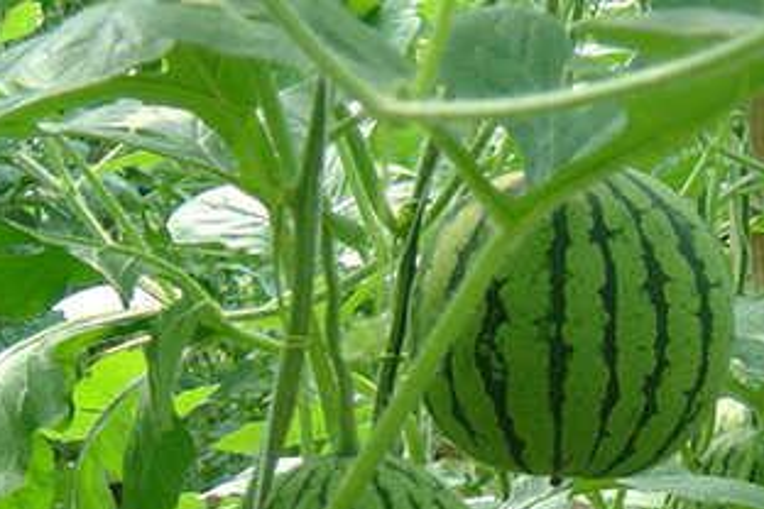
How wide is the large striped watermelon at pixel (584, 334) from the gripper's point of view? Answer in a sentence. The real width of the large striped watermelon at pixel (584, 334) is roughly 0.6 feet.
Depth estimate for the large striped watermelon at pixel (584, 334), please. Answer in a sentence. The distance from the camera to the large striped watermelon at pixel (584, 334) is 4.3 feet.
